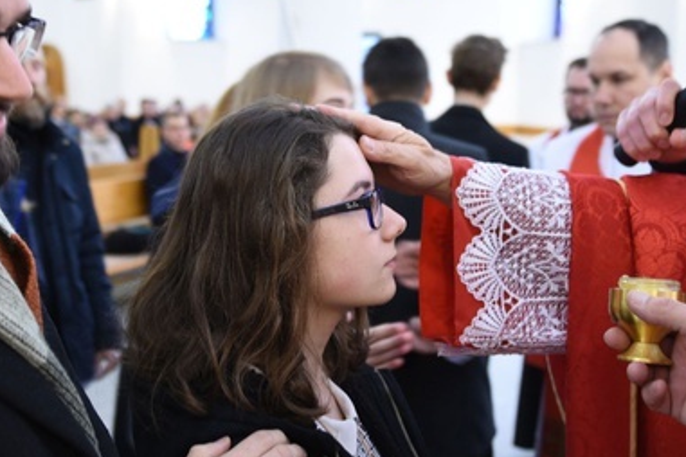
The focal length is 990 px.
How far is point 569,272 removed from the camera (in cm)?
188

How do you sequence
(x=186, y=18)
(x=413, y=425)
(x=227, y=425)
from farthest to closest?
(x=186, y=18)
(x=413, y=425)
(x=227, y=425)

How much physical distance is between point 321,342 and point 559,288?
1.58 ft

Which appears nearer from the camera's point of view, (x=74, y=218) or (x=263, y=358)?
(x=263, y=358)

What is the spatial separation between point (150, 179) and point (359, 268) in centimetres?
597

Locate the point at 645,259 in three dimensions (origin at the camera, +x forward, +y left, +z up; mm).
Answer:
(1799, -545, -57)

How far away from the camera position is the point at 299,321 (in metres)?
1.66

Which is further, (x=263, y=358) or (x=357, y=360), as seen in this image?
(x=357, y=360)

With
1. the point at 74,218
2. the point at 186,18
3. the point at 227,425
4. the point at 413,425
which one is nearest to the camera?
the point at 227,425

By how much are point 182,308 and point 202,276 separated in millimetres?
67

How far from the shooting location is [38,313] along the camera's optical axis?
1.42 meters

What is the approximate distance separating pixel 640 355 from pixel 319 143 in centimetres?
65

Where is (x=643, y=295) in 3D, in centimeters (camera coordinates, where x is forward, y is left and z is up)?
(138, -41, -9)

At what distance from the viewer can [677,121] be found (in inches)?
73.1

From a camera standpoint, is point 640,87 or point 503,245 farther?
point 640,87

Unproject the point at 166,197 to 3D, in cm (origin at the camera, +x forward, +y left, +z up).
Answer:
(289, 52, 9)

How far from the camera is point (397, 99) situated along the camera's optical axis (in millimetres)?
3524

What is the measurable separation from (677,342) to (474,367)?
1634 millimetres

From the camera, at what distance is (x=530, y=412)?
4.76m

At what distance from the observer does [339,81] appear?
317cm

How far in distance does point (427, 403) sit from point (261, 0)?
14.9 m

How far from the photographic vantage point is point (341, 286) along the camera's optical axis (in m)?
1.71

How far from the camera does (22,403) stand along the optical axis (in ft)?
3.67
